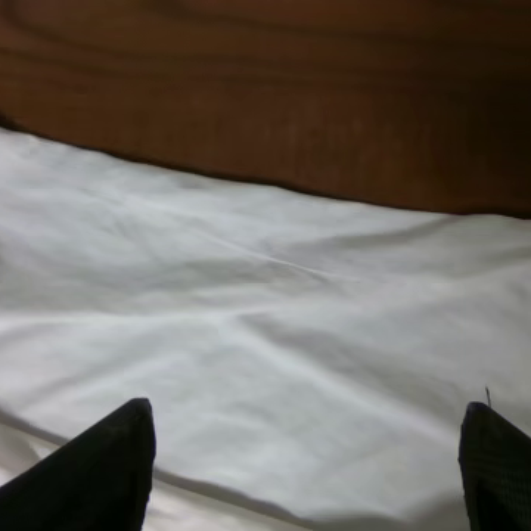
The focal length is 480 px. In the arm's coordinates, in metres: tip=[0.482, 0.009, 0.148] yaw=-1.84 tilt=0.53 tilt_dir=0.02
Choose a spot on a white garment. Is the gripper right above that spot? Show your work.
White garment: pixel (71, 280)
Spot straight below the gripper: (359, 354)
Gap right in the image ~ -0.167 m
Gap up in the image ~ 0.037 m
Image right, in the arm's axes = (cos(yaw), sin(yaw)) = (cos(-1.84), sin(-1.84)) = (-0.266, -0.964)
Image up, in the arm's axes = (-sin(yaw), cos(yaw)) = (0.964, -0.266)
Move = gap right * image right + gap up * image up = -0.167 * (-0.266, -0.964) + 0.037 * (0.964, -0.266) = (0.080, 0.151) m
Goal = tip + move = (0.482, 0.009) + (0.080, 0.151) = (0.562, 0.160) m
Distance to move = sqrt(0.080**2 + 0.151**2) = 0.171 m
Lined up (within 0.02 m)? 0.171 >= 0.02, so no
